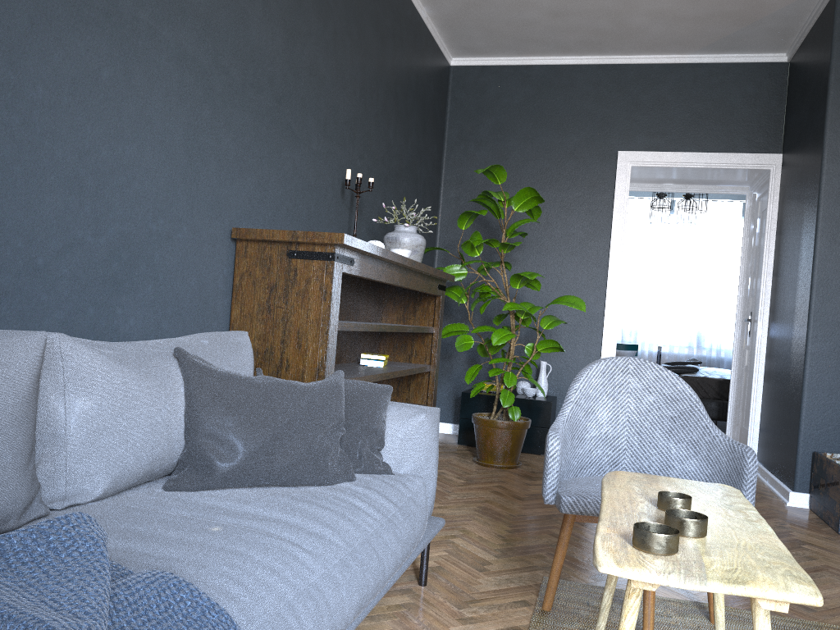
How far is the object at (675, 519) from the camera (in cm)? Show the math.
Edge pixels: (634, 524), (707, 524)
Real span ≈ 13.0 cm
Span in pixels = 707 − 634 = 73 px
Focal length ≈ 730 px
Distance from the camera = focal length × real span / span in pixels = 730 × 13.0 / 73 = 130.0 cm
